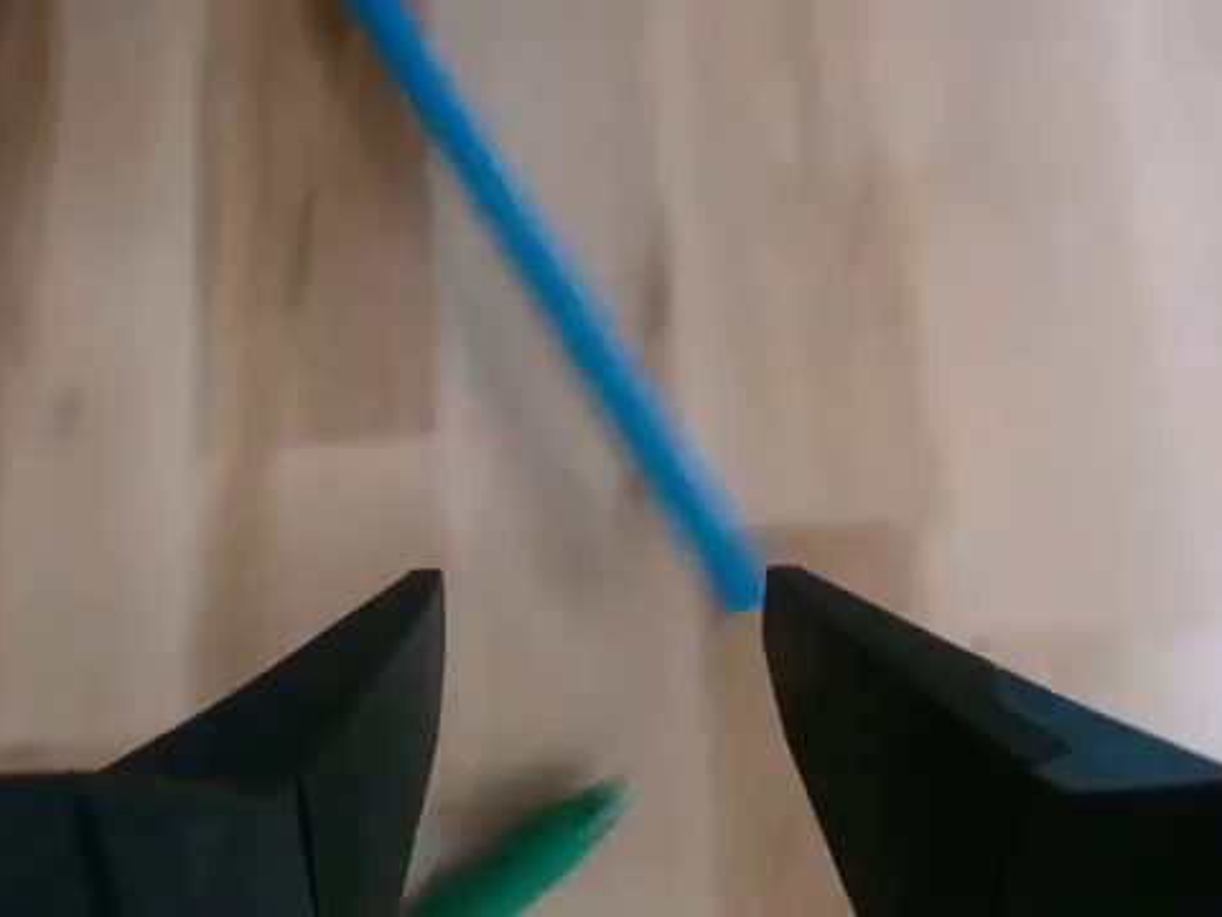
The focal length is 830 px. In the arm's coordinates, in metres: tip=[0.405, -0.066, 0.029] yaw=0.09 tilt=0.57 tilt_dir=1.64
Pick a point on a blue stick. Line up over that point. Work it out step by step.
Blue stick: at (688, 492)
Spot straight below the gripper: (596, 608)
Offset right in the image ≈ 0.016 m
Offset up in the image ≈ 0.021 m
Image right, in the arm's axes = (cos(yaw), sin(yaw)) = (cos(0.09), sin(0.09)) = (0.996, 0.090)
Image up, in the arm's axes = (-sin(yaw), cos(yaw)) = (-0.090, 0.996)
Move = offset right × image right + offset up × image up = 0.016 × (0.996, 0.090) + 0.021 × (-0.090, 0.996) = (0.014, 0.022) m
Goal = tip + move = (0.405, -0.066) + (0.014, 0.022) = (0.419, -0.044) m
Length of the move = √(0.014² + 0.022²) = 0.026 m
Lined up before the move (within 0.02 m)? 0.026 ≥ 0.02, so no
